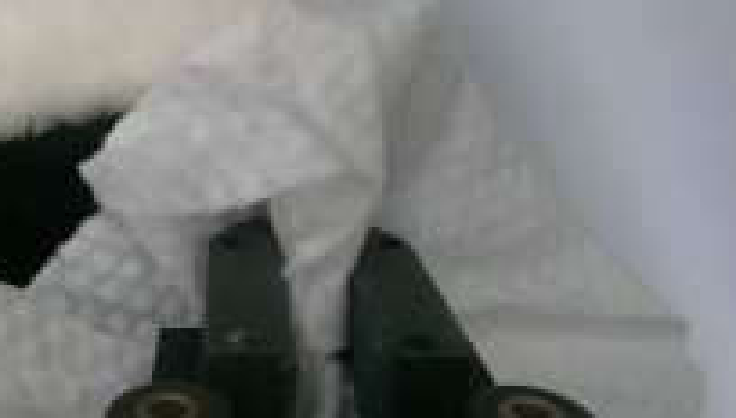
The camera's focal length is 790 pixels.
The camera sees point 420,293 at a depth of 8.6 centimeters.
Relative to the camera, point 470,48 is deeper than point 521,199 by 15.3 centimeters.
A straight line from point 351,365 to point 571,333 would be 2.8 centimeters long.
